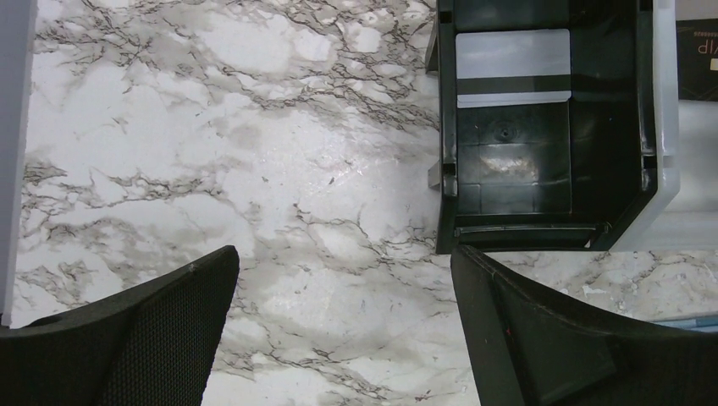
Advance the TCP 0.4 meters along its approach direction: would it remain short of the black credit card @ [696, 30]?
nope
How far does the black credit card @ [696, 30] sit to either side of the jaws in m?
0.257 meters to the right
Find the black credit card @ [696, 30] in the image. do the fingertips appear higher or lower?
lower
